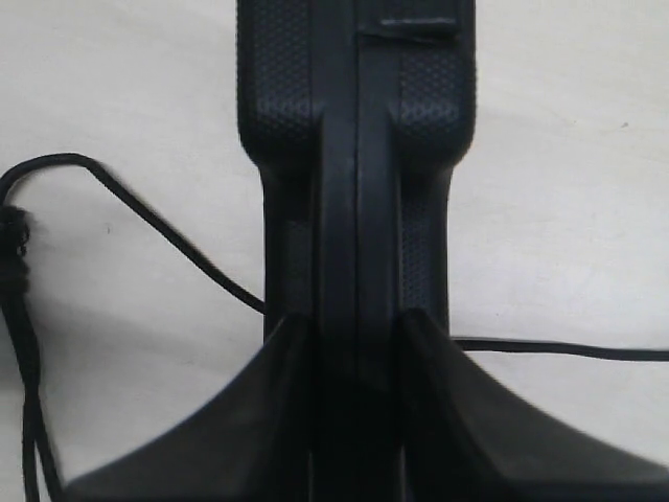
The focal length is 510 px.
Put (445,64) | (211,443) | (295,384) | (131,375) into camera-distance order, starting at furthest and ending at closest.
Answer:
1. (131,375)
2. (445,64)
3. (295,384)
4. (211,443)

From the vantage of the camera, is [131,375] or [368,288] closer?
[368,288]

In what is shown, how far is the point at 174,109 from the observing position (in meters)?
0.322

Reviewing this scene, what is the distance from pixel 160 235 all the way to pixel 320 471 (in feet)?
0.795

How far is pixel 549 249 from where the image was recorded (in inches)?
12.78

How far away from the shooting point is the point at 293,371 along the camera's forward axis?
0.092 metres

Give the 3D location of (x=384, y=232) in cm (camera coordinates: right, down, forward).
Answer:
(1.1, 0.1, 11.0)

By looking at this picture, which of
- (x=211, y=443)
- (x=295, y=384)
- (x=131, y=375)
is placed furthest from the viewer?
(x=131, y=375)

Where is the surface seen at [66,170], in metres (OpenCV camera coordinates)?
(-0.164, -0.034, 0.320)

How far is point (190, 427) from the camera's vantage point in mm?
71

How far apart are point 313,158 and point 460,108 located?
0.113 feet

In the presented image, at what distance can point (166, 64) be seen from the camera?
323 millimetres

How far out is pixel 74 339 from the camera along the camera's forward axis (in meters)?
0.319

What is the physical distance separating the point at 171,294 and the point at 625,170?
0.293 meters

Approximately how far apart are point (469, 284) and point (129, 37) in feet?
0.861

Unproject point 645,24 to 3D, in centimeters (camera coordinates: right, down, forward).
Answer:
(19.7, -12.7, 32.8)

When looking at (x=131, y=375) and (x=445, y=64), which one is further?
(x=131, y=375)

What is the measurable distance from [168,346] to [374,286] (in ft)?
0.807

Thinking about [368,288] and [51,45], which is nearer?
[368,288]

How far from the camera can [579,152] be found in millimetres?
326

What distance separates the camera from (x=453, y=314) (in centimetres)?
32.3

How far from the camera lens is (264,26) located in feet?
0.382

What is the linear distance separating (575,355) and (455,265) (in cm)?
9.3
